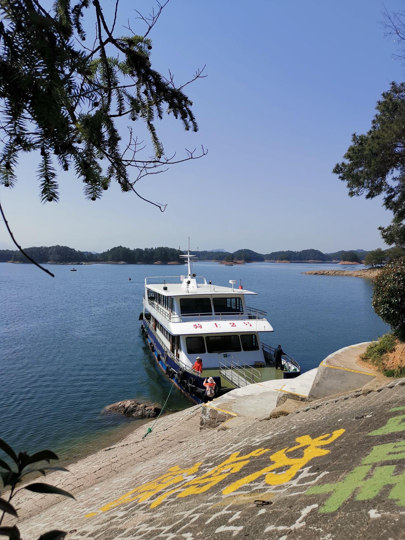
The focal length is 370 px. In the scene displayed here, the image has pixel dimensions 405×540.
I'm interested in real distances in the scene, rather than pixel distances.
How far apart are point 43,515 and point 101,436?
7.33m

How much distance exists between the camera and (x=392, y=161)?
51.6 feet

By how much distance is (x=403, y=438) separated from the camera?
4.08 meters

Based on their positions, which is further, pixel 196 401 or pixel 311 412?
pixel 196 401

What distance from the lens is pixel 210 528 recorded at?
358cm

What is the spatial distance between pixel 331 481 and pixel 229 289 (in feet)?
59.8

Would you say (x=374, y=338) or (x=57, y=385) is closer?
(x=57, y=385)

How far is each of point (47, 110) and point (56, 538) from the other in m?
1.62

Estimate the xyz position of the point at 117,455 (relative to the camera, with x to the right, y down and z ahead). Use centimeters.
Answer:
(-285, 624, 1229)

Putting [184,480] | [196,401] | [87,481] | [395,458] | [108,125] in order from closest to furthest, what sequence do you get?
[108,125], [395,458], [184,480], [87,481], [196,401]

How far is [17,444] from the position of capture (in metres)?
14.7

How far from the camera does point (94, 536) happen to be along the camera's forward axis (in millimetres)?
4906

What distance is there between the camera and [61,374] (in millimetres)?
23688

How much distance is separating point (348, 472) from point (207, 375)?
14.3 metres

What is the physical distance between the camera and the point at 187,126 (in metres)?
3.26

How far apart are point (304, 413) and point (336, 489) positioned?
438cm

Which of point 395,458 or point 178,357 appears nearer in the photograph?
point 395,458

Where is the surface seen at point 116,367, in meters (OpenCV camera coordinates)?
(-6.02, 6.78, 25.50)

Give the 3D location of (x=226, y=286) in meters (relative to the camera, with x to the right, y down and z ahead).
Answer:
(5.05, 3.33, 75.56)

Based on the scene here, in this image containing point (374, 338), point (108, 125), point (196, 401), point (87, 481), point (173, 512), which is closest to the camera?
point (108, 125)

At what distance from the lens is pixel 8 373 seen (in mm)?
23484

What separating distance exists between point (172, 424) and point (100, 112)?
13262 millimetres

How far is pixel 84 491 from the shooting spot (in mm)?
9625
